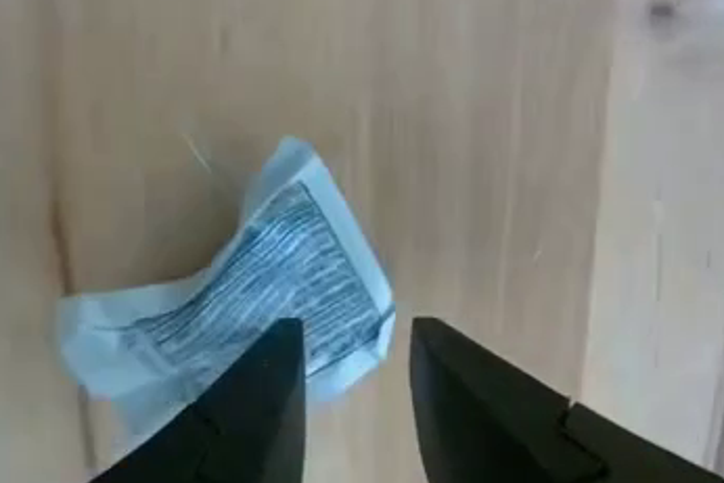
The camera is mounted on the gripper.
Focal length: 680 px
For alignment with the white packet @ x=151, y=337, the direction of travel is left.
